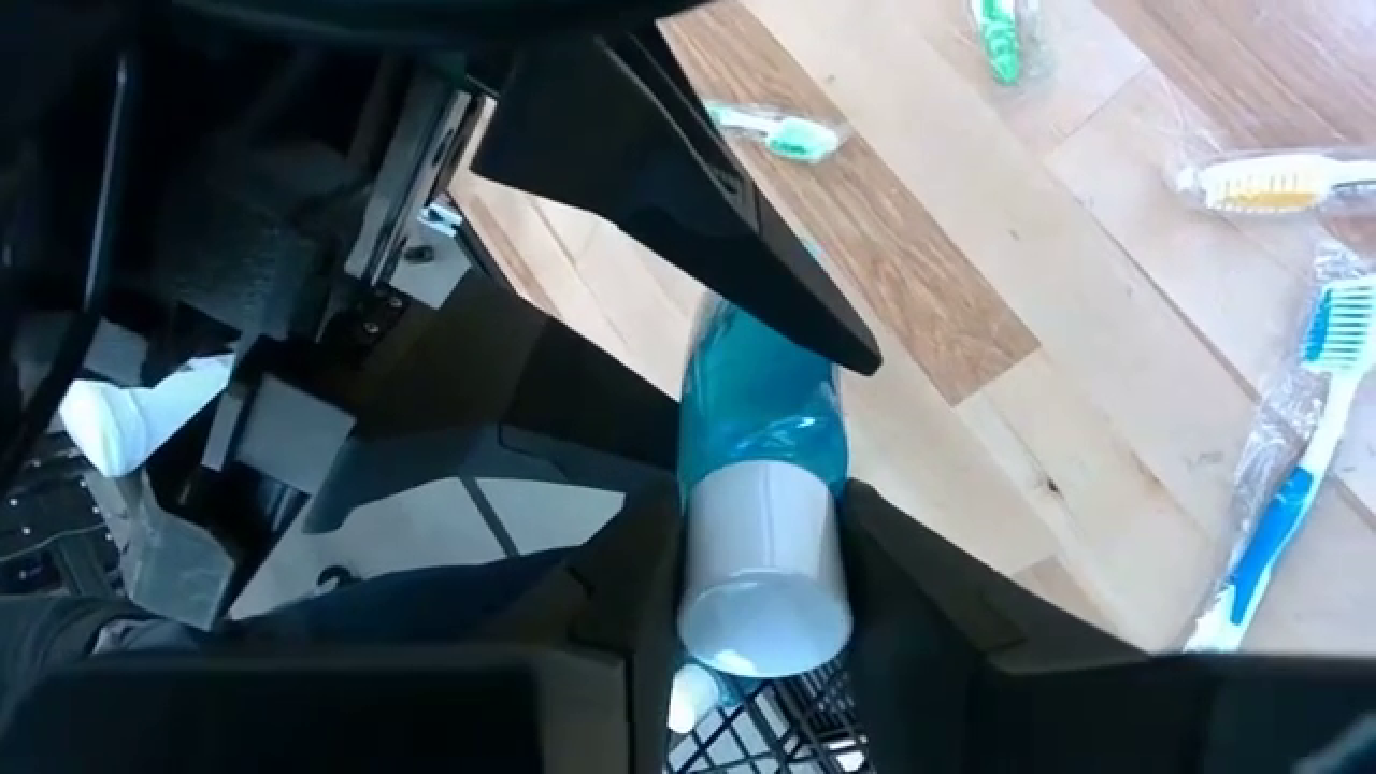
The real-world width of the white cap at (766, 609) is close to 2.0 cm.
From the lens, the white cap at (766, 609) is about 8.8 cm away.
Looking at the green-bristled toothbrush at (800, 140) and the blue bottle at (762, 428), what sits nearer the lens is the blue bottle.
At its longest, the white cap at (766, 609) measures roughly 2.9 cm.
